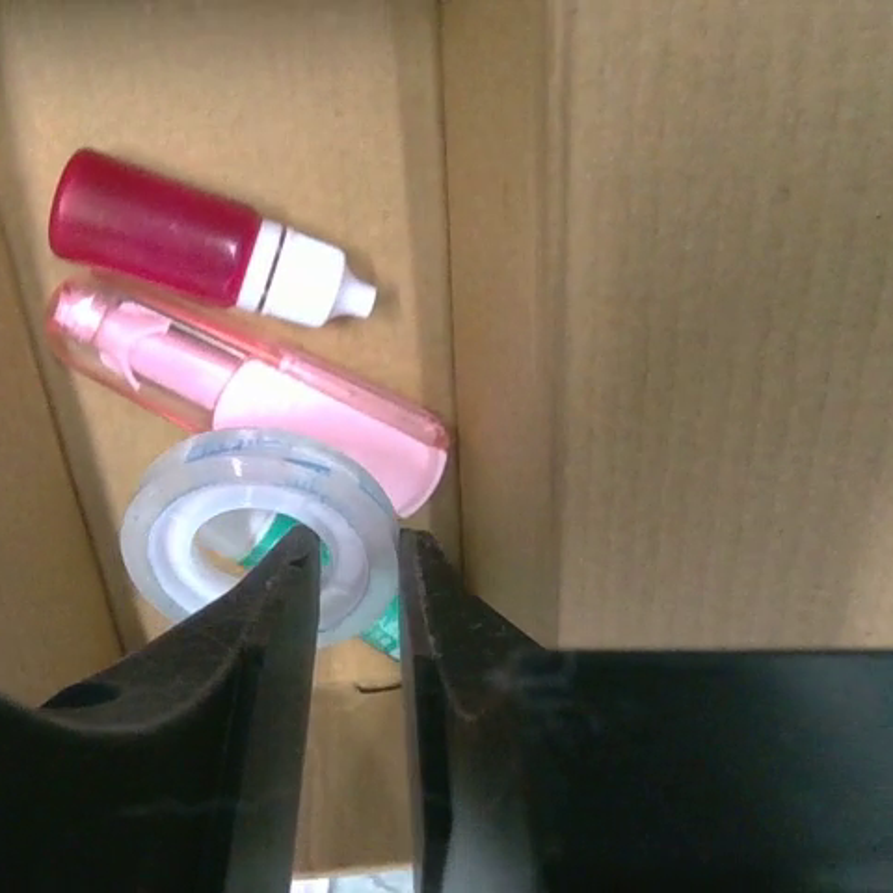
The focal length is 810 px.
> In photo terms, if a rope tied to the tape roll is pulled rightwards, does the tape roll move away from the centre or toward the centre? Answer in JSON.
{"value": "toward the centre"}
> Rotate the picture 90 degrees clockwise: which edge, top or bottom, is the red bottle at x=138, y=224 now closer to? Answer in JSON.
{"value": "top"}
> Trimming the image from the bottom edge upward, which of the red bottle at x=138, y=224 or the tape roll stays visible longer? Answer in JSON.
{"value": "the red bottle"}
